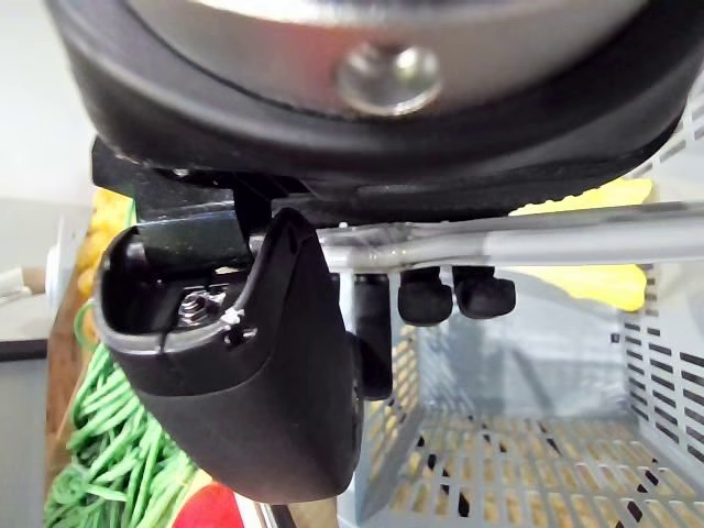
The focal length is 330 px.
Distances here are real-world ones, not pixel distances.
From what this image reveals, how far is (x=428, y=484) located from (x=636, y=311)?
22.6cm

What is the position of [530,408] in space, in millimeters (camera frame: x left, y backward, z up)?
(-169, -326, -138)

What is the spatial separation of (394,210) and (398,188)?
0.52 inches

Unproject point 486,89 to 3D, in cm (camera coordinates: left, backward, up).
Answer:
(-1.7, -4.5, 2.4)

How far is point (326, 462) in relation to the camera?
0.244 ft

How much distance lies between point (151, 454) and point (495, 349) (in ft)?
1.172

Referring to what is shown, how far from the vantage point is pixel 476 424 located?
0.317 metres

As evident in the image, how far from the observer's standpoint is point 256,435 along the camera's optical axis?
62 millimetres

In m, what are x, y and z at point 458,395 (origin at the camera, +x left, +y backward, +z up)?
(-0.104, -0.348, -0.133)

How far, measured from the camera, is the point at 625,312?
0.296 m

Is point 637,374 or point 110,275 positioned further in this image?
point 637,374

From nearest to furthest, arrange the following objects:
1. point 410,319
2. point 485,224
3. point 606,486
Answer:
point 485,224 → point 410,319 → point 606,486

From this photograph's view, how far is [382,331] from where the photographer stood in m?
0.117

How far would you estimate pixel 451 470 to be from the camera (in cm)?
24.6

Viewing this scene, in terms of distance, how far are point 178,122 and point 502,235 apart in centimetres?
7.4

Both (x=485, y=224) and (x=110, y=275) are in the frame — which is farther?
(x=485, y=224)

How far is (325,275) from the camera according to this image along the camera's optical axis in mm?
75

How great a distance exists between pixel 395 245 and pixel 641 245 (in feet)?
0.194

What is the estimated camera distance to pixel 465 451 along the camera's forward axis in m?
0.272

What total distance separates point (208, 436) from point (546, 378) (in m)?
0.346

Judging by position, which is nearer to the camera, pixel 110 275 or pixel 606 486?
pixel 110 275

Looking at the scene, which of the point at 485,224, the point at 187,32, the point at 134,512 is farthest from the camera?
the point at 134,512

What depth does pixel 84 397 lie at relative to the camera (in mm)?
375
